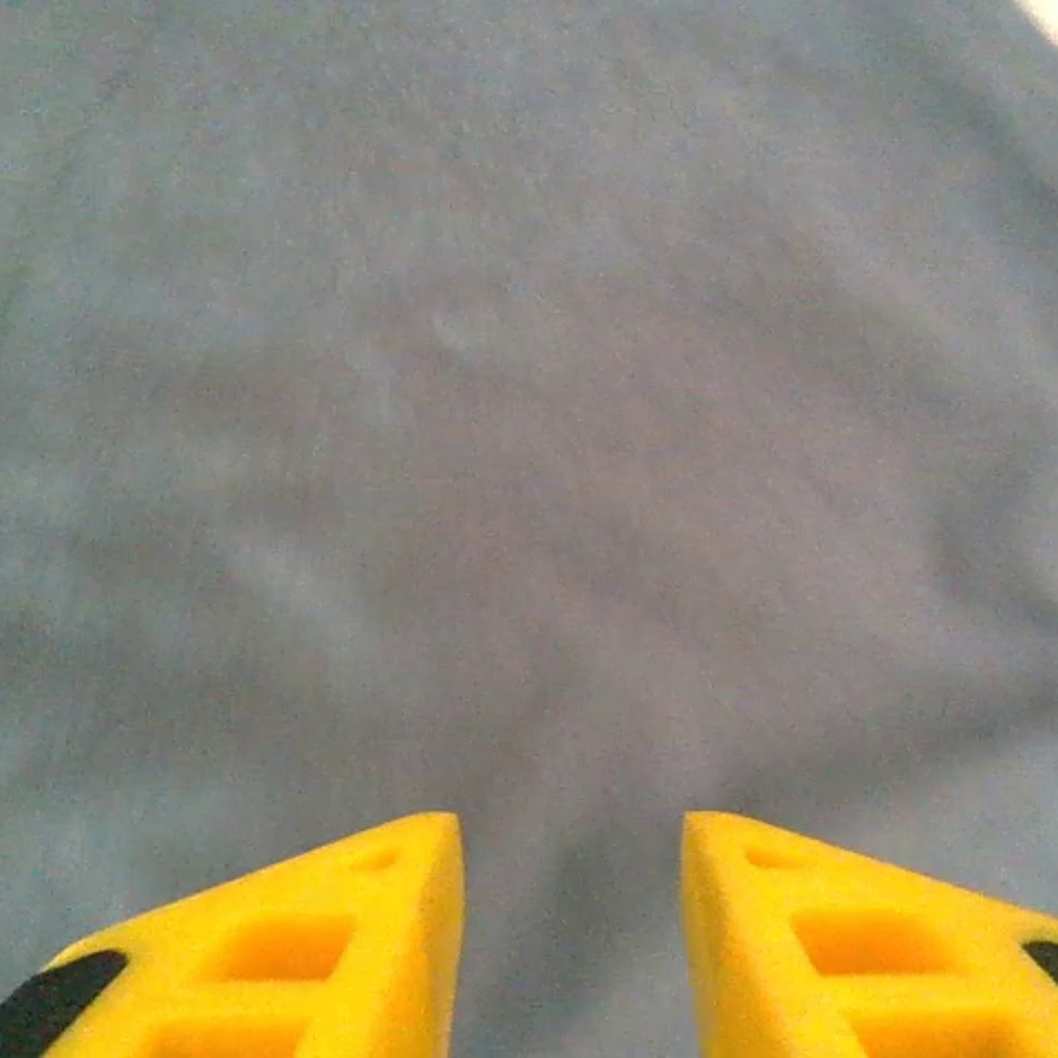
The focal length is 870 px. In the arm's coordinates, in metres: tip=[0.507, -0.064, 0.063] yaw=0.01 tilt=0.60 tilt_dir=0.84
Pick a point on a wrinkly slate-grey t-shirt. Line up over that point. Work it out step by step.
Wrinkly slate-grey t-shirt: pixel (569, 424)
Where the gripper would land: (453, 758)
Offset right in the picture ~ 0.020 m
Offset up in the picture ~ 0.052 m
Picture right, in the arm's axes = (cos(yaw), sin(yaw)) = (cos(0.01), sin(0.01)) = (1.000, 0.010)
Picture up, in the arm's axes = (-sin(yaw), cos(yaw)) = (-0.010, 1.000)
Move = offset right * picture right + offset up * picture up = 0.020 * (1.000, 0.010) + 0.052 * (-0.010, 1.000) = (0.019, 0.052) m
New position = tip + move = (0.507, -0.064) + (0.019, 0.052) = (0.526, -0.012) m
Length of the move = sqrt(0.019**2 + 0.052**2) = 0.055 m
Lined up to begin with (within 0.02 m)? 0.055 >= 0.02, so no
